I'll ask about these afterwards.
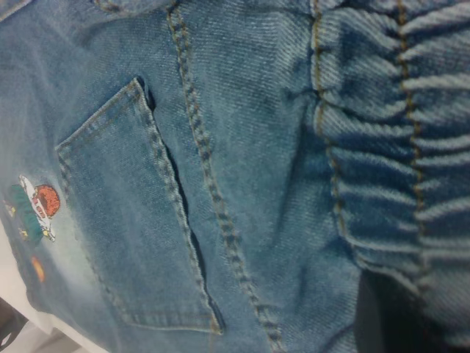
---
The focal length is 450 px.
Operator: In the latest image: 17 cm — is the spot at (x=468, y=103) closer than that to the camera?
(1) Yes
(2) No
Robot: 1
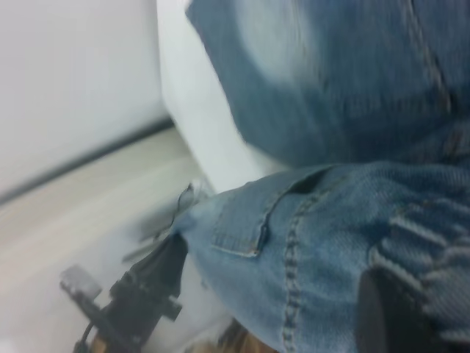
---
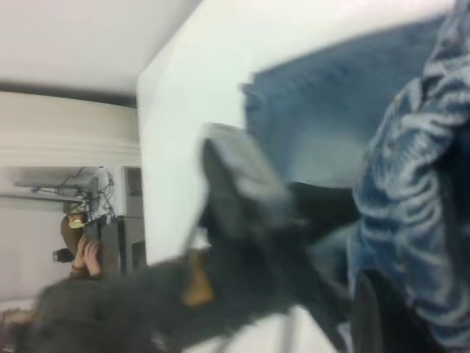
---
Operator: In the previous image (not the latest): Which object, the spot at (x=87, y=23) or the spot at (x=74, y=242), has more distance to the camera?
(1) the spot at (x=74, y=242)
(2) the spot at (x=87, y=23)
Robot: 1
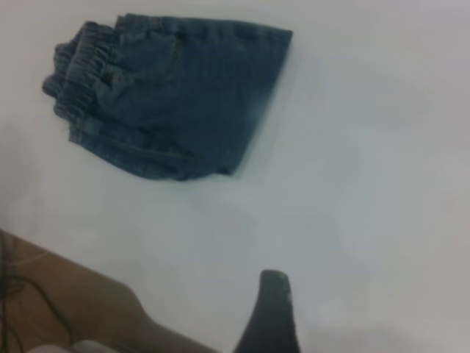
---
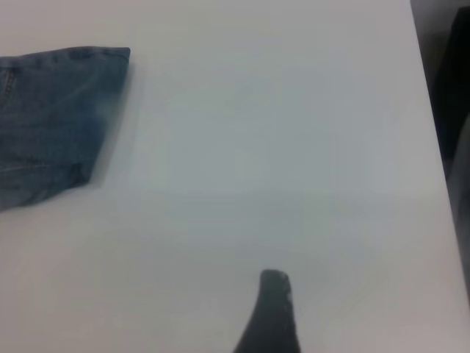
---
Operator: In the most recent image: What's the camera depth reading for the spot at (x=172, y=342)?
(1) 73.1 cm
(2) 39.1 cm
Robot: 2
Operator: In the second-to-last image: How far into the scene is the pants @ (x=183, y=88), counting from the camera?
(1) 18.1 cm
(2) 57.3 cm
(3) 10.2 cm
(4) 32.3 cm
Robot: 2
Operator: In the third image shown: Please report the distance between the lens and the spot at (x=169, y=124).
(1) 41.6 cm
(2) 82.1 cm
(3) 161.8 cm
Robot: 2
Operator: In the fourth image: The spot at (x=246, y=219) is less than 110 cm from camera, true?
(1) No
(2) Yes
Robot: 2
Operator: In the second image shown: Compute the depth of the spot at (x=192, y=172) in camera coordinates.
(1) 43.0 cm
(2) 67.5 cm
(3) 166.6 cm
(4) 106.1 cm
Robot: 4
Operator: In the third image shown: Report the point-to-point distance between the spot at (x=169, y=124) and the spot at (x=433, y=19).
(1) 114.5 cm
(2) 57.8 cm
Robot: 2
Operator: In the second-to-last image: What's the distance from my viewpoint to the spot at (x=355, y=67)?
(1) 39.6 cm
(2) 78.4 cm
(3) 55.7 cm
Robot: 3
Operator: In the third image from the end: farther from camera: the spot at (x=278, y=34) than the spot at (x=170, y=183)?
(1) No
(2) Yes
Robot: 1
